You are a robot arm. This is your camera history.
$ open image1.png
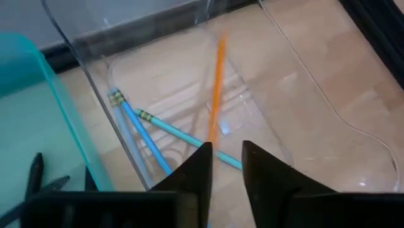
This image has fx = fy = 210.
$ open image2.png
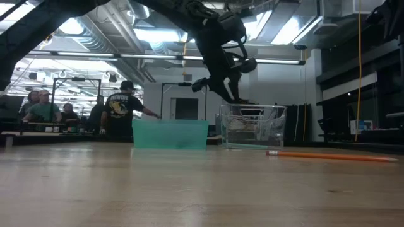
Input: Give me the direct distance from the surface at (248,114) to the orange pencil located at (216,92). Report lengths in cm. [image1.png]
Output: 4.8
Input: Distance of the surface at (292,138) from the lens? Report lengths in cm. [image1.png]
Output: 26.0
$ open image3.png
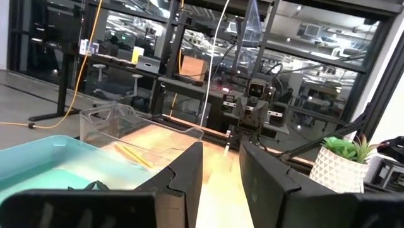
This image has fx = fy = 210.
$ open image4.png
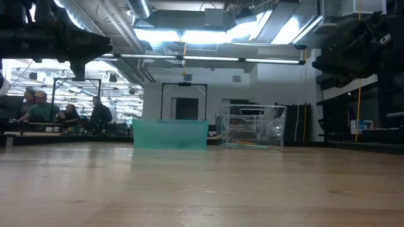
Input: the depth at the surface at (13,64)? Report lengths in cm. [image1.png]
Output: 17.3
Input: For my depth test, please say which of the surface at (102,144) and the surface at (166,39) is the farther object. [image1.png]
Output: surface at (166,39)
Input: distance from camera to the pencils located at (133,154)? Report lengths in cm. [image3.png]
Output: 52.9
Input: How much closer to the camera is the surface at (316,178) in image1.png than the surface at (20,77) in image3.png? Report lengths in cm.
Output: 380.5
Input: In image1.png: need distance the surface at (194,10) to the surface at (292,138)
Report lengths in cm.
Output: 20.5
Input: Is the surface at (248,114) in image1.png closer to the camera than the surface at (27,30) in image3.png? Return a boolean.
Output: true
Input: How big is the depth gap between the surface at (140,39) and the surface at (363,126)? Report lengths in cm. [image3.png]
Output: 299.4
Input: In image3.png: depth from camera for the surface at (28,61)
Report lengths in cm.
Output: 400.7
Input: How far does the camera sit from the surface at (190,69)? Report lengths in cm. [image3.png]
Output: 138.7
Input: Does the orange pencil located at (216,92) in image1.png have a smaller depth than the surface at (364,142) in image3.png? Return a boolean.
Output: true
